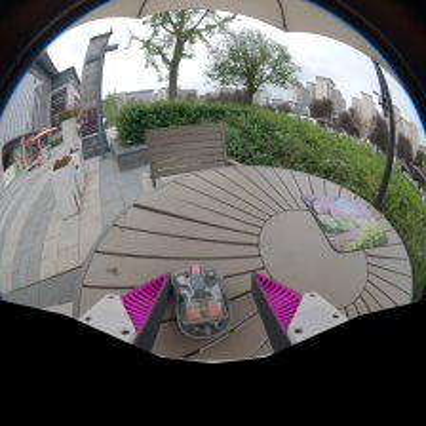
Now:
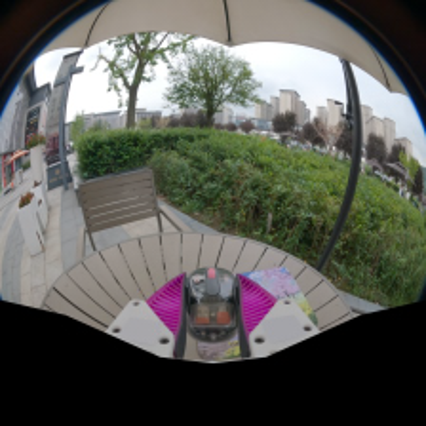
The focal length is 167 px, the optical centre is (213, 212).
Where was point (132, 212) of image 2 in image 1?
[201, 161]
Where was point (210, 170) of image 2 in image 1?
[259, 141]
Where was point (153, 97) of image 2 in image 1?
[192, 74]
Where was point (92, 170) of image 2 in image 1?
[135, 137]
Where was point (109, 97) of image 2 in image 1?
[146, 74]
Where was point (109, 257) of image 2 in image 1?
[209, 177]
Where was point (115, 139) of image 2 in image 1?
[160, 109]
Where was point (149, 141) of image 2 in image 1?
[194, 113]
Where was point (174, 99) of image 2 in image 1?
[215, 76]
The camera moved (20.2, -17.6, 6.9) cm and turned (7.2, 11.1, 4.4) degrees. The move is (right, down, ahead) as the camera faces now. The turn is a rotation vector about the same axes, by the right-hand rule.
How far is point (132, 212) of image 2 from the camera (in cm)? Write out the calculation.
In image 1: (201, 161)
Lens distortion: too large to triangulate
Estimated depth: about 91.8 cm
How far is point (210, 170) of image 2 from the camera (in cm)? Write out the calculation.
In image 1: (259, 141)
Lens distortion: too large to triangulate
Estimated depth: about 233.6 cm
